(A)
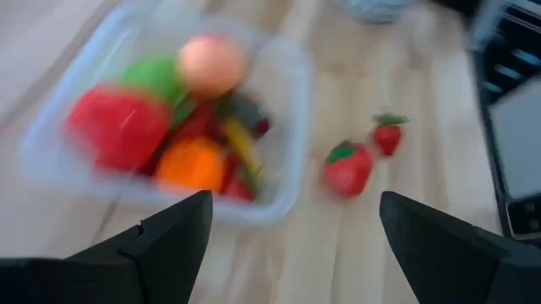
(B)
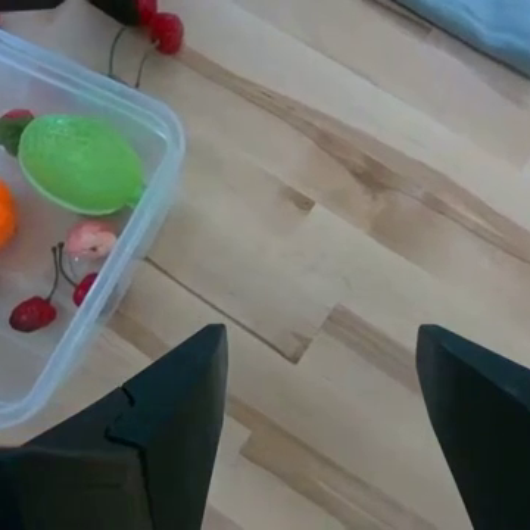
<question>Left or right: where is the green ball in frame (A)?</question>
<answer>left</answer>
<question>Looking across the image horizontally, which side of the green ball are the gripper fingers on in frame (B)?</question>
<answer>right</answer>
